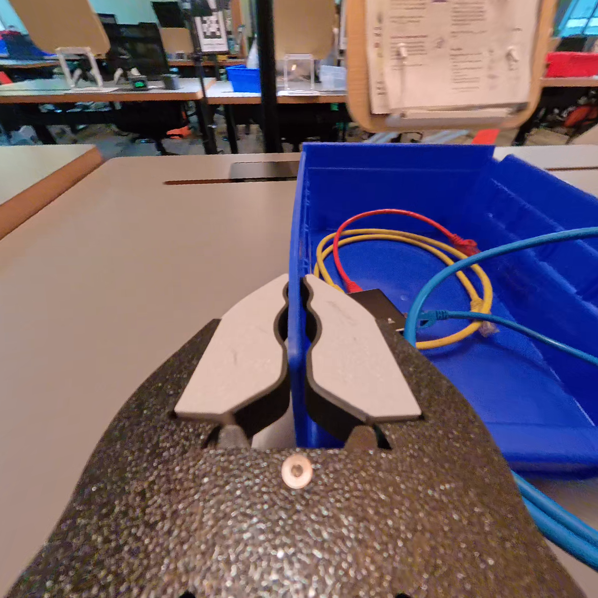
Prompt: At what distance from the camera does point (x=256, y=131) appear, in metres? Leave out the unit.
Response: 3.772

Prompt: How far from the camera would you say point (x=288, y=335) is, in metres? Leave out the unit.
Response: 0.101

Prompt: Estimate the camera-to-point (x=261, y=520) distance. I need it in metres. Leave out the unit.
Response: 0.043

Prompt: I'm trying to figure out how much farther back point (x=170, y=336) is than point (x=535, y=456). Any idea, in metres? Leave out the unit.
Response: 0.109

